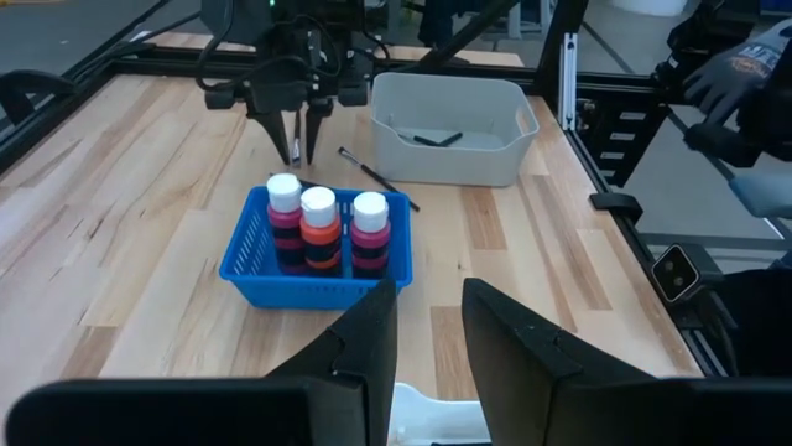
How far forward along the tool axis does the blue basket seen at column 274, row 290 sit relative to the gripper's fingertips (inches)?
7.7
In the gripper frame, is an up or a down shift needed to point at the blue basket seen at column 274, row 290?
down
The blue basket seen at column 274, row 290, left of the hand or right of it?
left
